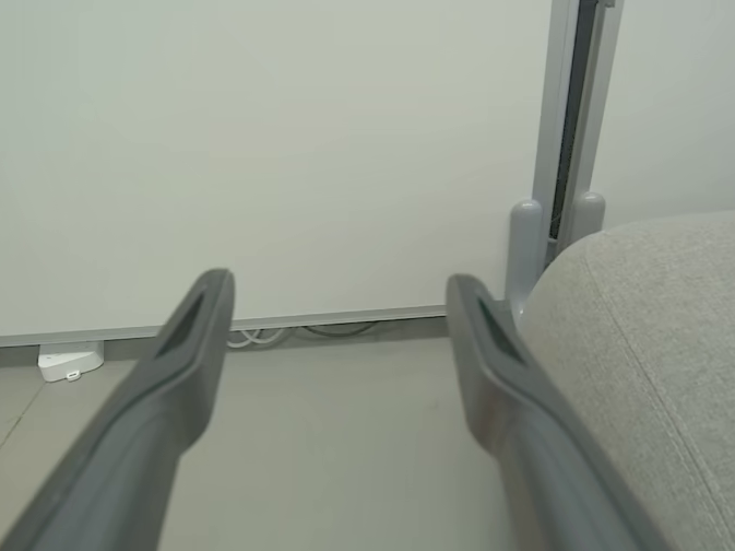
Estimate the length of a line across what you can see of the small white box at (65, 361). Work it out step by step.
Actual span ≈ 9.5 cm
Edges: (38, 363), (102, 359)
Span in the image = √((102 - 38)² + (363 - 359)²) = 64 px
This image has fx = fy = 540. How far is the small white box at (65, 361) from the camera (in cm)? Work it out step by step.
Distance = focal length × actual span / span in the image = 540 × 9.5 / 64 = 80.2 cm
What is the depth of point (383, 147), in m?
0.645
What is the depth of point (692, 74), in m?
0.598
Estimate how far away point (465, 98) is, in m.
0.613
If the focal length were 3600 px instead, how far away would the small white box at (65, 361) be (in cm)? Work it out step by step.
Distance = focal length × actual span / span in the image = 3600 × 9.5 / 64 = 534.4 cm
